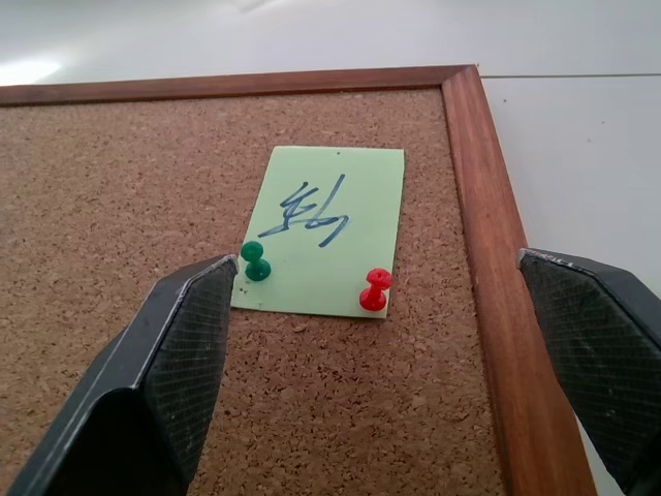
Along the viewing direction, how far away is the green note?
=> 13.8 cm.
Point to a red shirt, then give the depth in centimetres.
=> Can't see any red shirt.
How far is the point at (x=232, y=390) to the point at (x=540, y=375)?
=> 7.8 cm.
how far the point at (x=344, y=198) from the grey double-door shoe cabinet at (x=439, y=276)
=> No grey double-door shoe cabinet visible.
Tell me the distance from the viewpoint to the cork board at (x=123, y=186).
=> 16.3 cm.
